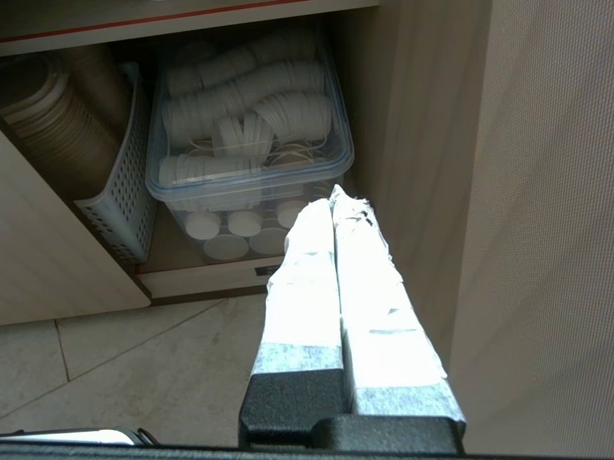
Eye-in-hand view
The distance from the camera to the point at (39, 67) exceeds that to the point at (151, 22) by 10.3 centimetres.
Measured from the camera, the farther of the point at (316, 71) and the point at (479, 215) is the point at (316, 71).
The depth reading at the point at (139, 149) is 73.9 centimetres.
